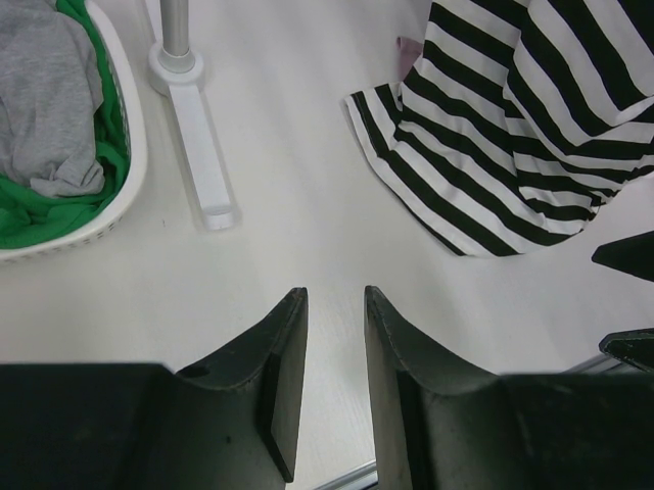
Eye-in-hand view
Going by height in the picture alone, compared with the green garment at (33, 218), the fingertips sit lower.
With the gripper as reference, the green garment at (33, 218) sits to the left.
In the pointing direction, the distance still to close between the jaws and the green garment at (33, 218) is 4 inches.
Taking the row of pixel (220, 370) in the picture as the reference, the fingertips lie above it.
